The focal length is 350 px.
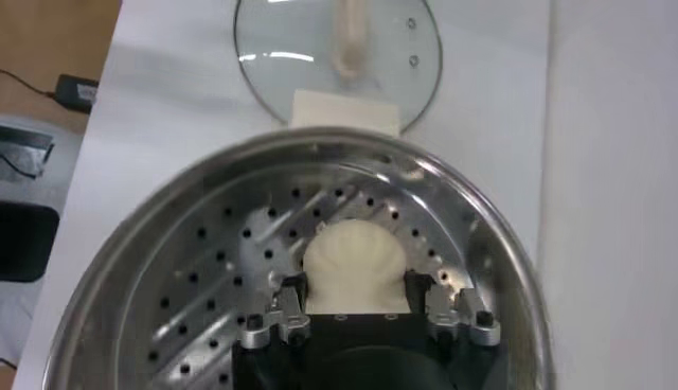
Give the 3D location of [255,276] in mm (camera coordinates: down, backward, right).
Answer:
(57, -267, -66)

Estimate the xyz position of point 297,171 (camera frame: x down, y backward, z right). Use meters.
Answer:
(-0.024, -0.280, -0.036)

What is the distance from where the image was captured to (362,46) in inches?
16.28

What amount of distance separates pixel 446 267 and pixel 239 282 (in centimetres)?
16.3

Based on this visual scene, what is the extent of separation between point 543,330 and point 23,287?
102.5 cm

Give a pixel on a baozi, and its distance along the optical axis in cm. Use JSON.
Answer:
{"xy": [355, 258], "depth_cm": 22.9}

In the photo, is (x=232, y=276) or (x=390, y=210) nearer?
(x=232, y=276)

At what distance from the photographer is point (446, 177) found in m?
0.240

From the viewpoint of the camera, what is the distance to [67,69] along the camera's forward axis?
3.470ft

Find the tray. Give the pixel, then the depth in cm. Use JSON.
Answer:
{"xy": [212, 286], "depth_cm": 25.9}

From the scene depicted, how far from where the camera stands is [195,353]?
0.250 metres

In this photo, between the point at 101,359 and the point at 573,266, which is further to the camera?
the point at 573,266

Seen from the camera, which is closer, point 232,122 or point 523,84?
point 232,122

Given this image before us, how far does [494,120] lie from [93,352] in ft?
1.720

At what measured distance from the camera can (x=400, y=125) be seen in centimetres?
47.0

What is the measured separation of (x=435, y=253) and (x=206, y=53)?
37.3 cm

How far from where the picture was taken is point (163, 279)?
25.1 centimetres

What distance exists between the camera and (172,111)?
0.420 meters

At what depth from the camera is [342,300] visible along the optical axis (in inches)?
8.65
